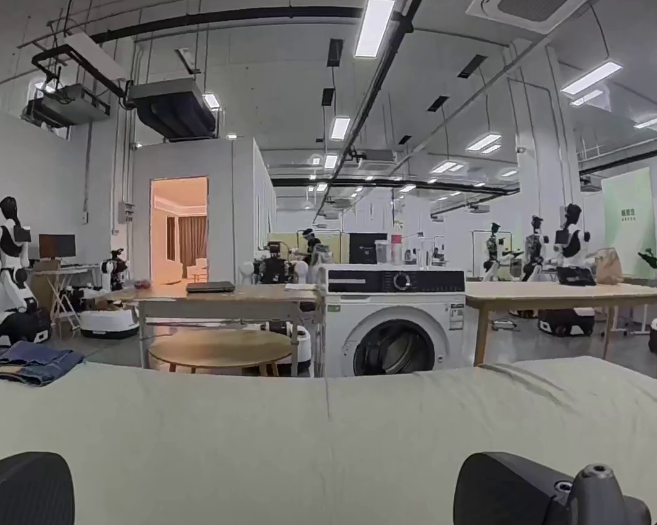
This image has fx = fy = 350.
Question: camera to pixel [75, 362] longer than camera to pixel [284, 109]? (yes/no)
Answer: No

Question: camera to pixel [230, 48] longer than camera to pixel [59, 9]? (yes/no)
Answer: Yes

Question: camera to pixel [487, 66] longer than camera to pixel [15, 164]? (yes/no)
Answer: Yes

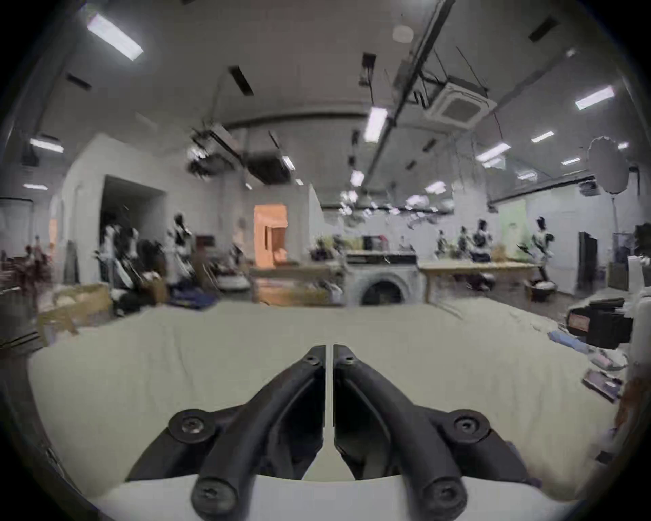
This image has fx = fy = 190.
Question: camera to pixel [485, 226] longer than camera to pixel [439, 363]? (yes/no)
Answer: Yes

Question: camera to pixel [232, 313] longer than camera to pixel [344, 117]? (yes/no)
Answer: No

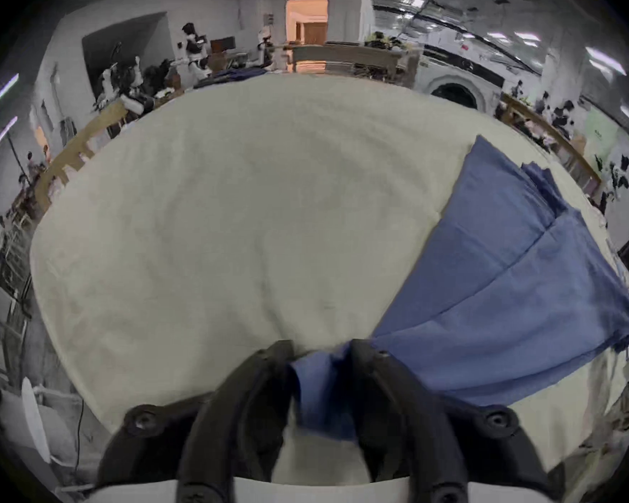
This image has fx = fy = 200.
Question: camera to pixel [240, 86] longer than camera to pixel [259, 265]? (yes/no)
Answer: Yes

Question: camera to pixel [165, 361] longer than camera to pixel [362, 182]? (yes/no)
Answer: No

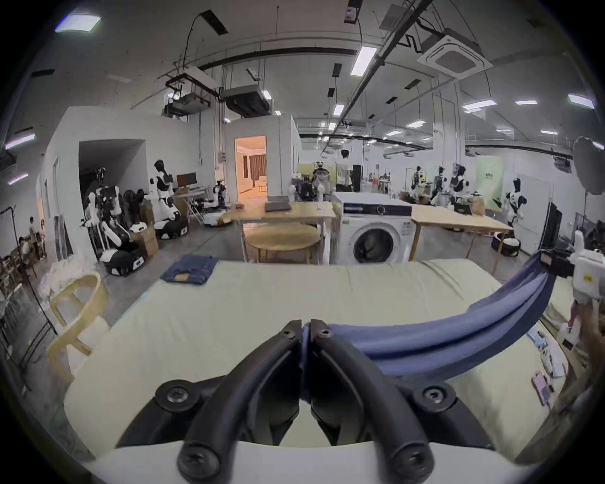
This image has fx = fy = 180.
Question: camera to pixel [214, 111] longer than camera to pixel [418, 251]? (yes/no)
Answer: Yes

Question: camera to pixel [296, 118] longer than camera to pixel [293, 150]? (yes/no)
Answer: Yes

